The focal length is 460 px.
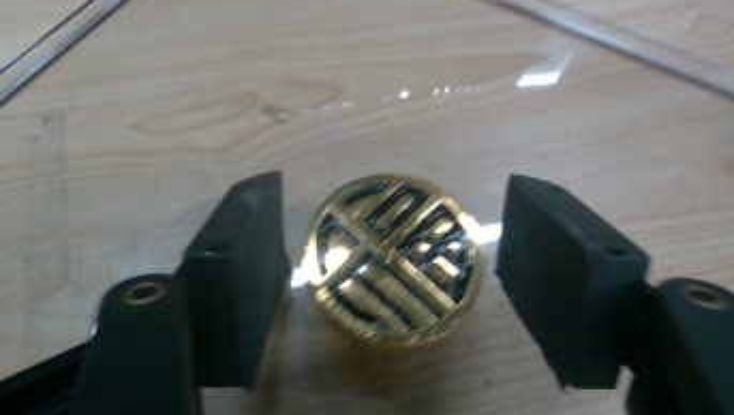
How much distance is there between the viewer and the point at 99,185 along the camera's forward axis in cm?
12.0

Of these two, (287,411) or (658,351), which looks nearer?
(658,351)

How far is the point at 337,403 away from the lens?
0.338 feet

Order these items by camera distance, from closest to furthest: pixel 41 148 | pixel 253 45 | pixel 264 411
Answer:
pixel 264 411 < pixel 41 148 < pixel 253 45

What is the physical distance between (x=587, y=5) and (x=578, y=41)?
0.02 meters

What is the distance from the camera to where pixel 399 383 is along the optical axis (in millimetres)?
106

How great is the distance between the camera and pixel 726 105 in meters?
0.16

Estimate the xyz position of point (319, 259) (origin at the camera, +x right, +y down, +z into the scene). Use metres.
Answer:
(-0.008, 0.009, 0.082)

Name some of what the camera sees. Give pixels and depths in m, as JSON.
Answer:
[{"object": "round brass knob", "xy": [394, 259], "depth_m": 0.084}]

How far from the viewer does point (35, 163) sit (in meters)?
0.12

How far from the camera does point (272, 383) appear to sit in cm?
10.3

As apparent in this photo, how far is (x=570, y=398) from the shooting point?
0.357 feet

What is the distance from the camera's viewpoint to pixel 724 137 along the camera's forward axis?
0.15 metres

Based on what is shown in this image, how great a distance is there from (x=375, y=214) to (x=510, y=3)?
0.12 m

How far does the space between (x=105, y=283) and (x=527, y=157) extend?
0.12 metres

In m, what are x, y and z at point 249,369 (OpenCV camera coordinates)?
(-0.019, 0.026, 0.074)

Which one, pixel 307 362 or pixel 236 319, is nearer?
pixel 236 319

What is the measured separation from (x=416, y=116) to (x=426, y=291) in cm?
7.3
